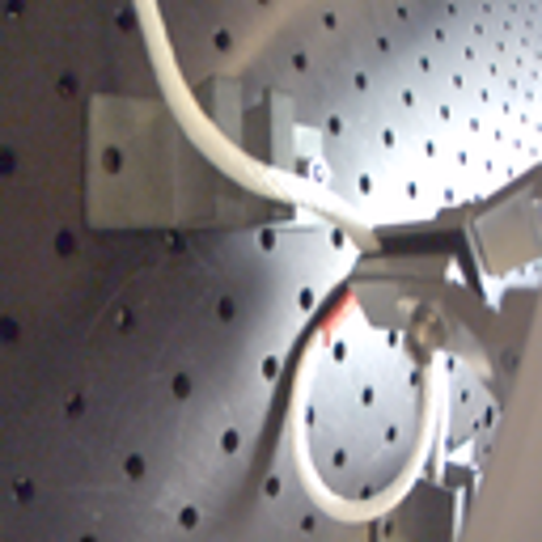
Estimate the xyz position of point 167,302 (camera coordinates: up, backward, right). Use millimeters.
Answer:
(-6, -132, -33)

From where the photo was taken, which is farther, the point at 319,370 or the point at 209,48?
the point at 319,370

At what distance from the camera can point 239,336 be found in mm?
148

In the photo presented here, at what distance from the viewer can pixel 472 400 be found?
243 millimetres

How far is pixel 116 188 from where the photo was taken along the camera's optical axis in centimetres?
11.9

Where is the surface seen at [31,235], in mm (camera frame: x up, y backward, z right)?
(8, -107, -65)

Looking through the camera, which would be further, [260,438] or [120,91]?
[260,438]

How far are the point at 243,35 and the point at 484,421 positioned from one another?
228 mm

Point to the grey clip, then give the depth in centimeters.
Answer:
(179,158), 12.8 centimeters

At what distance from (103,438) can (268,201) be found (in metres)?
0.070

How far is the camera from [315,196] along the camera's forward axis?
118 millimetres

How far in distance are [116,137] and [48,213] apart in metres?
0.025

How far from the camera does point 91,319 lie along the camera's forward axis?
0.387 feet

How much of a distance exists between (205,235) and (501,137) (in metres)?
0.223

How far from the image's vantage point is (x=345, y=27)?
17.6cm

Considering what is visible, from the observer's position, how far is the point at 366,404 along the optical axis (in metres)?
0.188

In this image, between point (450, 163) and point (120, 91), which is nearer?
point (120, 91)

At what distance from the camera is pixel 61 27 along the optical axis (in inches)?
4.30
